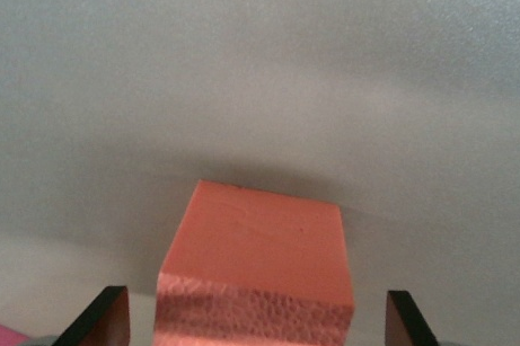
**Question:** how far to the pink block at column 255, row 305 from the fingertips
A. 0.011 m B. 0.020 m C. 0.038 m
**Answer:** C. 0.038 m

